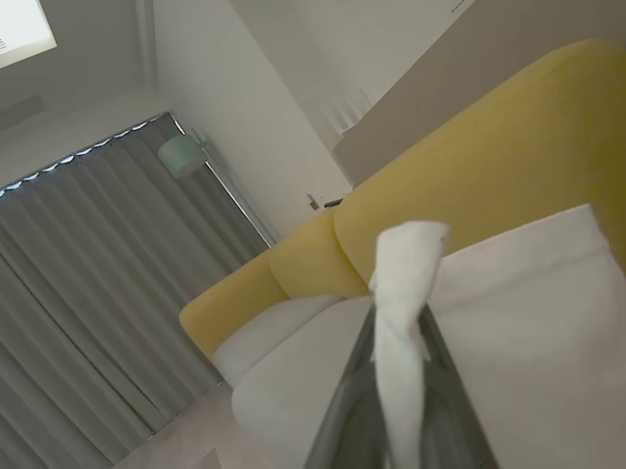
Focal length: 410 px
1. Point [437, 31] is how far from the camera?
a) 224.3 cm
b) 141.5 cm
b
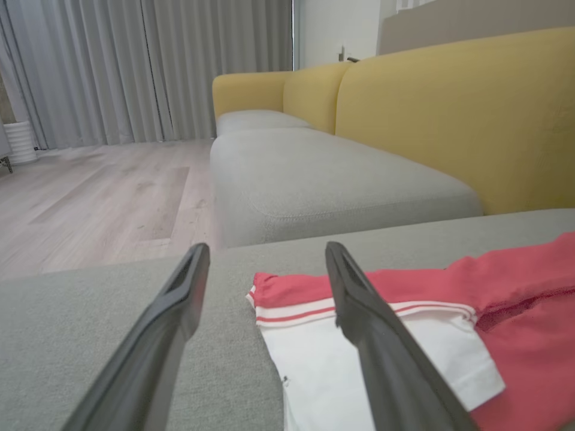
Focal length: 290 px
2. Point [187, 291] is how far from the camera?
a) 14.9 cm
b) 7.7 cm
b
